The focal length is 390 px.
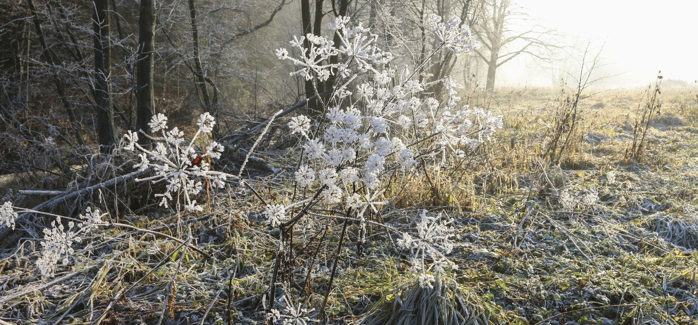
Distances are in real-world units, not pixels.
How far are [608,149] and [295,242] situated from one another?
499cm

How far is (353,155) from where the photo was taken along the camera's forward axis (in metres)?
1.59

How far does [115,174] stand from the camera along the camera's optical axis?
3.66m

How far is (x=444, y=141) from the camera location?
2.14m

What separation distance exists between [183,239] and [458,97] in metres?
2.24

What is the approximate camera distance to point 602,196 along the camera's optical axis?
3.85 m

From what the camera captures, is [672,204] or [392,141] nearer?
[392,141]

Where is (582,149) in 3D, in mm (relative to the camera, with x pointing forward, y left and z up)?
(5266, -3166, 181)

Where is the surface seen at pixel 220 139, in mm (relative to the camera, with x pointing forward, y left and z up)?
(4801, 1584, 290)

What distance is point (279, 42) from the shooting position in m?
17.2

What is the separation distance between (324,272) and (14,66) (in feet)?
29.2

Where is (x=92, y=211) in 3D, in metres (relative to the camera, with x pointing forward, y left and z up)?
(3.61, 2.38, -0.46)

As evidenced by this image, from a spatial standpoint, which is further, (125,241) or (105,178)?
(105,178)

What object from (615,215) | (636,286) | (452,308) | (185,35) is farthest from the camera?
(185,35)

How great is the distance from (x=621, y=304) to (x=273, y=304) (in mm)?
1876

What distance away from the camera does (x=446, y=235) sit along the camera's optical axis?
174 centimetres

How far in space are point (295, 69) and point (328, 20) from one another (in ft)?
22.0

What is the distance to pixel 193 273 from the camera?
258 centimetres

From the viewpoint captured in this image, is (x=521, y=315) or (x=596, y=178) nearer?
(x=521, y=315)

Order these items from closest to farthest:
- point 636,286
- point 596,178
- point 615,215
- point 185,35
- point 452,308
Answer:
point 452,308 < point 636,286 < point 615,215 < point 596,178 < point 185,35

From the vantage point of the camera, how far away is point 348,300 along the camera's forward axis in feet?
7.39

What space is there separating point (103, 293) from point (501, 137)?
218 inches

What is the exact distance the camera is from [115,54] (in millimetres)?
10227
